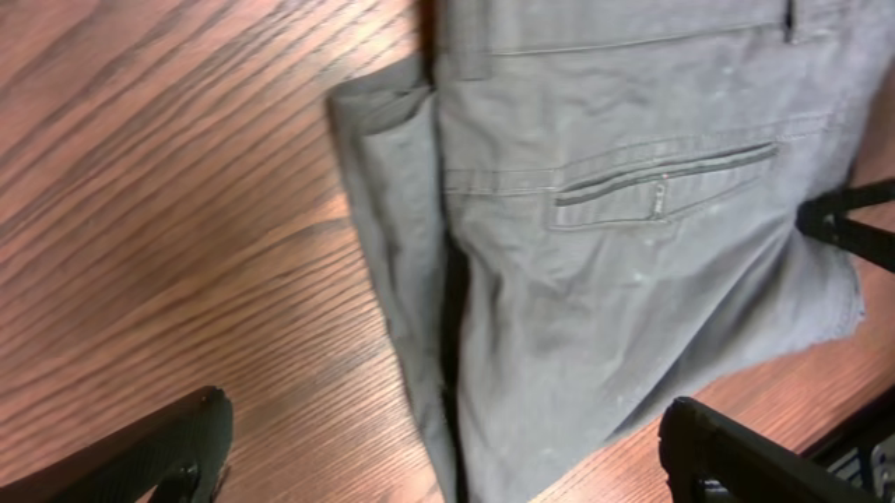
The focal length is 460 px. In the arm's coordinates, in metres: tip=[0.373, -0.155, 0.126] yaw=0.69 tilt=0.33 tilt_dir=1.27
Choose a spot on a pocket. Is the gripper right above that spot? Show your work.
Pocket: at (657, 193)
Where the gripper would land: (370, 249)
Gap right in the image ~ 0.154 m
Gap up in the image ~ 0.023 m
Image right, in the arm's axes = (cos(yaw), sin(yaw)) = (cos(0.69), sin(0.69)) = (0.771, 0.637)
Image up, in the arm's axes = (-sin(yaw), cos(yaw)) = (-0.637, 0.771)
Move = gap right * image right + gap up * image up = 0.154 * (0.771, 0.637) + 0.023 * (-0.637, 0.771) = (0.104, 0.116) m
New position = tip + move = (0.373, -0.155) + (0.104, 0.116) = (0.477, -0.039) m
Distance to move = sqrt(0.104**2 + 0.116**2) = 0.156 m
Lined up (within 0.02 m)? 0.156 >= 0.02, so no
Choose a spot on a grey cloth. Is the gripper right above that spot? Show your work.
Grey cloth: at (623, 134)
Where the gripper would land: (370, 249)
Gap right in the image ~ 0.128 m
Gap up in the image ~ 0.054 m
Image right, in the arm's axes = (cos(yaw), sin(yaw)) = (cos(0.69), sin(0.69)) = (0.771, 0.637)
Image up, in the arm's axes = (-sin(yaw), cos(yaw)) = (-0.637, 0.771)
Move = gap right * image right + gap up * image up = 0.128 * (0.771, 0.637) + 0.054 * (-0.637, 0.771) = (0.064, 0.123) m
New position = tip + move = (0.373, -0.155) + (0.064, 0.123) = (0.437, -0.032) m
Distance to move = sqrt(0.064**2 + 0.123**2) = 0.139 m
Lined up (within 0.02 m)? 0.139 >= 0.02, so no
